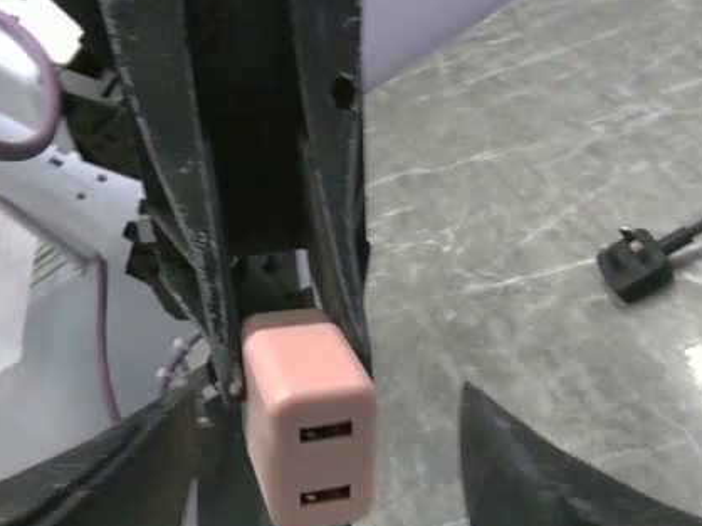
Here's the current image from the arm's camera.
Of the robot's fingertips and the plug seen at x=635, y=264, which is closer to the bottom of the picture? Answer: The robot's fingertips are nearer the bottom of the picture than the plug seen at x=635, y=264.
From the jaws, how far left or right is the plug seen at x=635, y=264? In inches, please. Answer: Around 6.7 inches right.
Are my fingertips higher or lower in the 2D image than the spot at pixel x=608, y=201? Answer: The fingertips are lower in the 2D image.
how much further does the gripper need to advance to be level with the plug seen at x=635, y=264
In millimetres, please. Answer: It's 189 millimetres.
